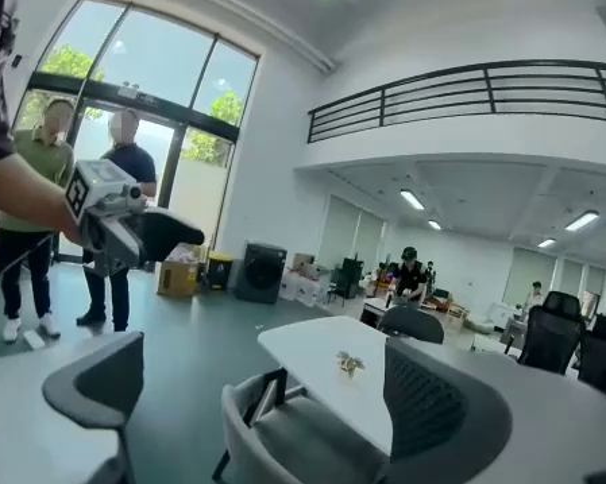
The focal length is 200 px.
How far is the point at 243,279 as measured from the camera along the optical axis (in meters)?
2.89

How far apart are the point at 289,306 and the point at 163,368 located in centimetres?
227.7

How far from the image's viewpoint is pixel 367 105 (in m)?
3.07

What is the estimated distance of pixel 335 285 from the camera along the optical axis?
17.815 feet

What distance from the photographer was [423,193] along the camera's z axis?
4.12 meters

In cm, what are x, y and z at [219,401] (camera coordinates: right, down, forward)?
(-49.6, 104.1, 103.7)

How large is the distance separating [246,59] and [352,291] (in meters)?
6.12

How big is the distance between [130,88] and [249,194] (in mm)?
2656

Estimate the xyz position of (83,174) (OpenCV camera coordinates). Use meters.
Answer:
(-0.266, -0.087, 0.154)

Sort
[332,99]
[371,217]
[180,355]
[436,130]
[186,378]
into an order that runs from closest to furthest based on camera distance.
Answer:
1. [186,378]
2. [180,355]
3. [436,130]
4. [332,99]
5. [371,217]

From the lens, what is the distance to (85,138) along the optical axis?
1784 mm

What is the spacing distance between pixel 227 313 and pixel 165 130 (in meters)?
3.02

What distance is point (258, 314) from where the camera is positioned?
2601 millimetres

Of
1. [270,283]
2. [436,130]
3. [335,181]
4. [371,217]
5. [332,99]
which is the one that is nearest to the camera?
[436,130]

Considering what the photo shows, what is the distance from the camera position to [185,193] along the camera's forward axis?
3002mm

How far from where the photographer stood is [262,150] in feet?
11.47

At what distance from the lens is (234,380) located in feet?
4.16

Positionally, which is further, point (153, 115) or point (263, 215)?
point (263, 215)

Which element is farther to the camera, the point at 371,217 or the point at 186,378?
the point at 371,217

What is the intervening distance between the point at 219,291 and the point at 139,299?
1255mm

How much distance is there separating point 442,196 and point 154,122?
216.19 inches

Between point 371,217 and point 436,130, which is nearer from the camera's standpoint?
point 436,130

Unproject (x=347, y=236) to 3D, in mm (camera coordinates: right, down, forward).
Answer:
(1262, -152, 5796)
